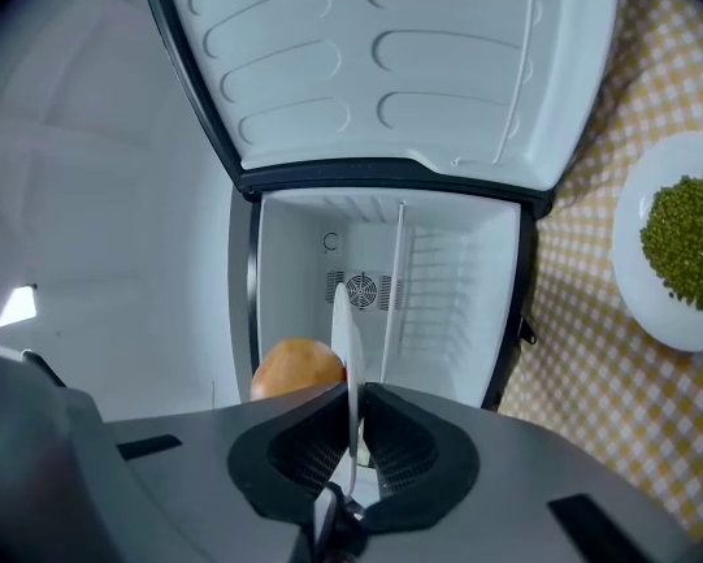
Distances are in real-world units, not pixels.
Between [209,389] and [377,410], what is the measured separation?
232.7 centimetres

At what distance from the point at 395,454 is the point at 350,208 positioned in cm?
36.7

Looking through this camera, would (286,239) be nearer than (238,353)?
Yes

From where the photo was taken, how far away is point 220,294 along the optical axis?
1.365 m

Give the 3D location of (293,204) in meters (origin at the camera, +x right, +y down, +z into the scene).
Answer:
(-0.110, -0.145, 0.353)

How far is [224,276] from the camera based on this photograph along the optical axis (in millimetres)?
1332

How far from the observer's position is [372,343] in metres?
0.515

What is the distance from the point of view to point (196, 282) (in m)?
1.444

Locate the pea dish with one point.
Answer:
(668, 328)

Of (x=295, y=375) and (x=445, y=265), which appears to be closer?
(x=295, y=375)

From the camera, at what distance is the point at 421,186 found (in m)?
0.244

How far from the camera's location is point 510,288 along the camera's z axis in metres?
0.244

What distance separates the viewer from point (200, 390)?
1647 mm

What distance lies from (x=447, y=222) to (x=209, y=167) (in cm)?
184.6

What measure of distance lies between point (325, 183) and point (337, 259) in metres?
0.261

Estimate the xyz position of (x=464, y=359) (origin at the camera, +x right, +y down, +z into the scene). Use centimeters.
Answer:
(22.9, 15.8, 34.8)

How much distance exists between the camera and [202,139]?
1313 millimetres

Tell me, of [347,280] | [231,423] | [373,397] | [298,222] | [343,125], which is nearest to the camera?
[231,423]
